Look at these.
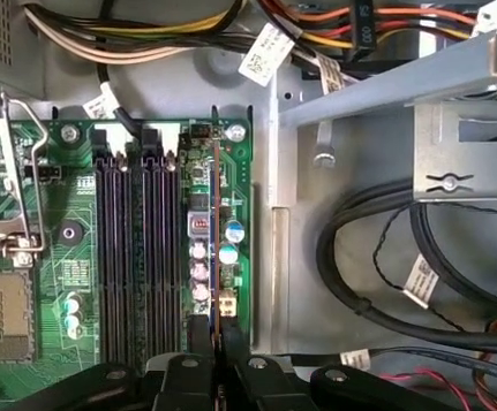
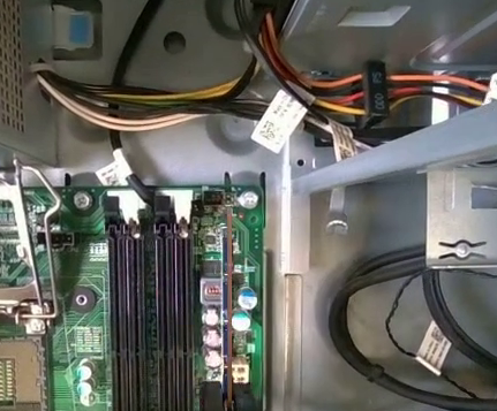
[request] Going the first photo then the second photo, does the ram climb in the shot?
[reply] no
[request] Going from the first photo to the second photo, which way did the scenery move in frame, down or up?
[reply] down
